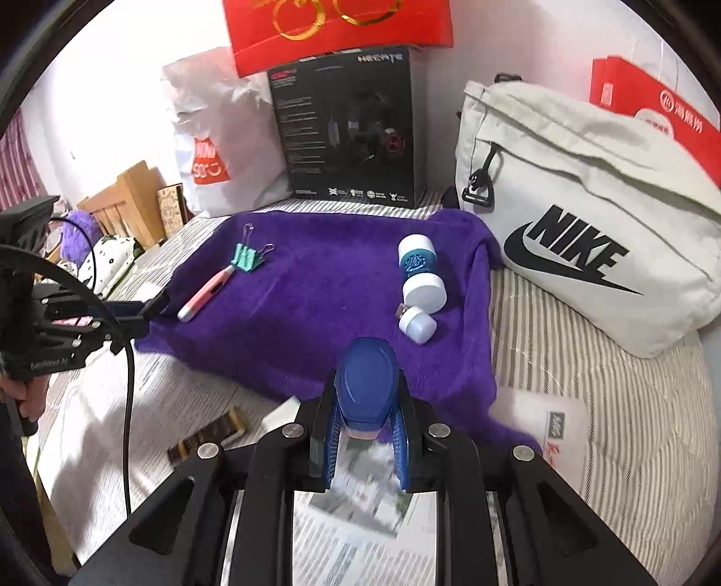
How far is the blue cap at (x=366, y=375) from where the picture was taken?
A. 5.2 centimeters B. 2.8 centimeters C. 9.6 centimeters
C. 9.6 centimeters
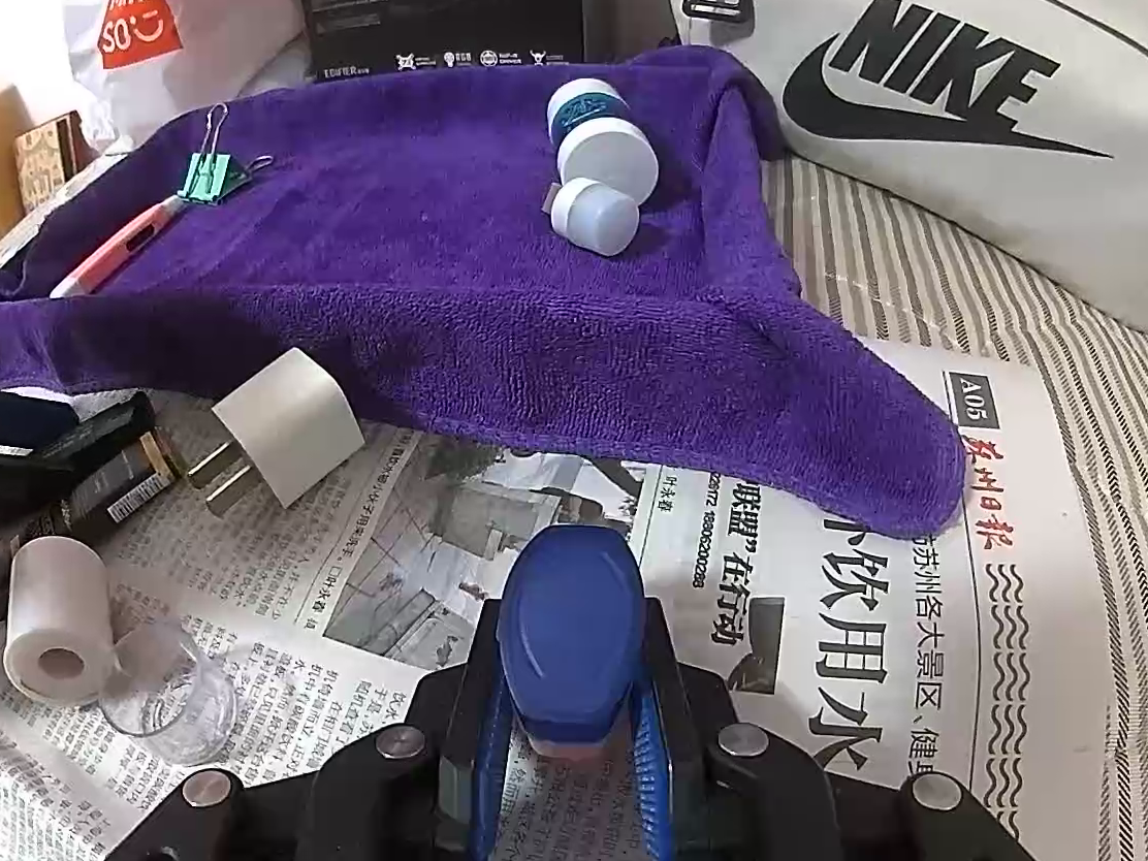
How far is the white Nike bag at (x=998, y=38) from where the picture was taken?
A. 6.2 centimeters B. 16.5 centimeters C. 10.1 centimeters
B. 16.5 centimeters
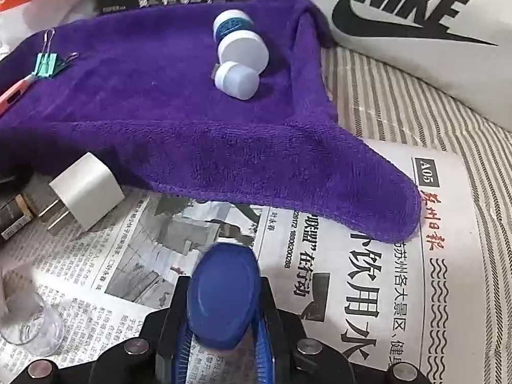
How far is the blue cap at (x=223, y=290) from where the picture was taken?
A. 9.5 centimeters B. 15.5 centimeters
A. 9.5 centimeters
